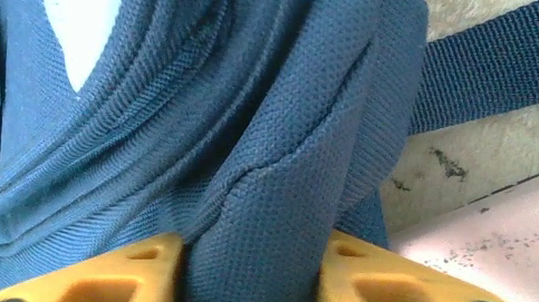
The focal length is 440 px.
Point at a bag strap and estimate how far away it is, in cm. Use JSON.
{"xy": [516, 57], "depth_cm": 10.8}
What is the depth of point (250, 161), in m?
0.071
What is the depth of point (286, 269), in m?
0.074
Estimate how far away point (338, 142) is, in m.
0.072
